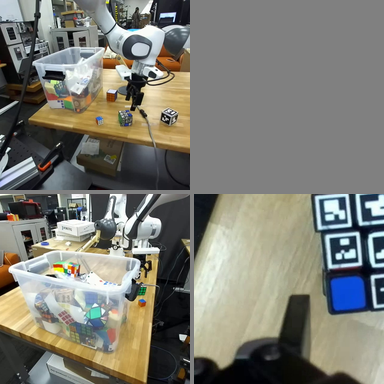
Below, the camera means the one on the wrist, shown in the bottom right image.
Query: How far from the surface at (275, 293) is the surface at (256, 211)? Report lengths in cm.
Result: 4.8 centimeters
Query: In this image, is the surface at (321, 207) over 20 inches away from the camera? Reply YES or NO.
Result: NO
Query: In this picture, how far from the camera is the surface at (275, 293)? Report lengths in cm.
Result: Roughly 25.5 centimeters.
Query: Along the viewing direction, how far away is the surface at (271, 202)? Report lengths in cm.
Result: It's roughly 24.7 centimeters from the lens.
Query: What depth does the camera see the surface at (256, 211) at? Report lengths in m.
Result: Close to 0.249 meters.
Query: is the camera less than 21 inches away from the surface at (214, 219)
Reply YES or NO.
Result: YES
